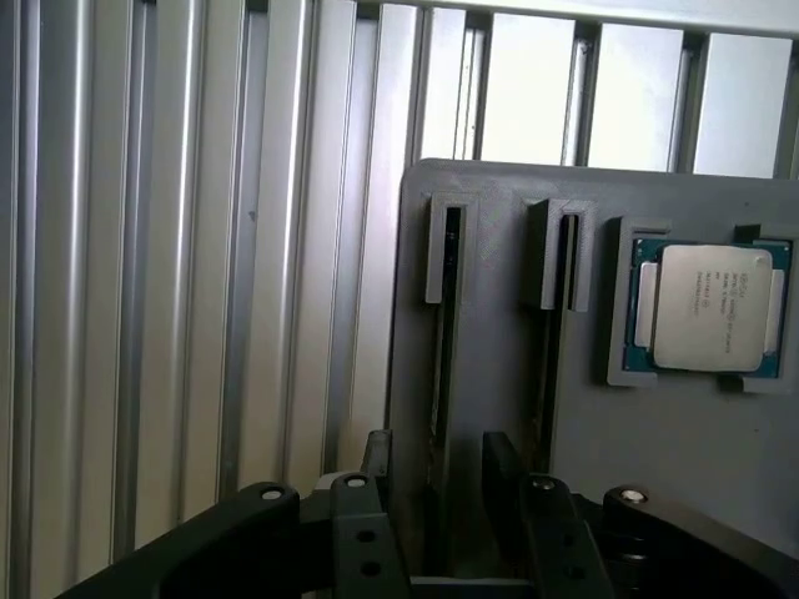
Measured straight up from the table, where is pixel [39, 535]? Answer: 0 mm
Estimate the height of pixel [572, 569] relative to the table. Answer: 110 mm
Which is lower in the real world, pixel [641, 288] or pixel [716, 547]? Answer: Pixel [641, 288]
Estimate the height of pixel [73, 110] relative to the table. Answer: 0 mm
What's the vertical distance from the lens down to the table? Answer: 183 mm
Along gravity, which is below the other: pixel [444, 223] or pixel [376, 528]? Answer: Pixel [444, 223]
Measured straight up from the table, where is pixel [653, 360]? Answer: 20 mm
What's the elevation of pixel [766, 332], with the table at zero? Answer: 19 mm
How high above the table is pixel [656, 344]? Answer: 20 mm
